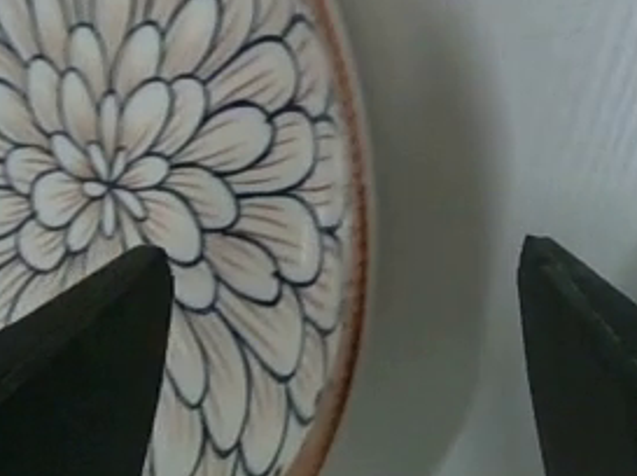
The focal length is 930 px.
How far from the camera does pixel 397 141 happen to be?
0.20 metres

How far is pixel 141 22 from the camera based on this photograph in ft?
0.76

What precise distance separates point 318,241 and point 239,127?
3.7 centimetres

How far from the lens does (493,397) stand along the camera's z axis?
18.9 cm

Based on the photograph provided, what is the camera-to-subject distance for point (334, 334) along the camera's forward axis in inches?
7.49

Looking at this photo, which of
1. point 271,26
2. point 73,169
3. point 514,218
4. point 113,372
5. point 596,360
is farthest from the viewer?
point 73,169

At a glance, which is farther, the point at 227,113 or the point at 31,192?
the point at 31,192

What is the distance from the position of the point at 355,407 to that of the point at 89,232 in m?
0.09

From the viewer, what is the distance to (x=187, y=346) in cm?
23.9

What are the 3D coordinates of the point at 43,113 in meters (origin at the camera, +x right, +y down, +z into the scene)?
(-0.076, -0.035, 0.259)

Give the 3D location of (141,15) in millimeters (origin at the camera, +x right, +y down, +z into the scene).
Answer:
(-45, -56, 231)

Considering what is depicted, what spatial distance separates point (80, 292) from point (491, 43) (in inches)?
3.81

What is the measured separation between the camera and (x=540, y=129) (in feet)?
0.57

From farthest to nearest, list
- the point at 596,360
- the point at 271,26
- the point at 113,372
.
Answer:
the point at 271,26 > the point at 113,372 > the point at 596,360

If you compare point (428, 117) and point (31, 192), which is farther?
point (31, 192)

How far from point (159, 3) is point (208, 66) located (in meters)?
0.02

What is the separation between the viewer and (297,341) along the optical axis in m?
0.20

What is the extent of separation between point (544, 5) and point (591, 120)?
0.02m

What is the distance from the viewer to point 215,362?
0.752ft

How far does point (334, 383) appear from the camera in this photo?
18.0 centimetres

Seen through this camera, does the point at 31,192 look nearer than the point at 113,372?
No

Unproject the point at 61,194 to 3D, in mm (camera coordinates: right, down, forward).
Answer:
(-71, -13, 263)

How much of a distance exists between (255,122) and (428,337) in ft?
0.21
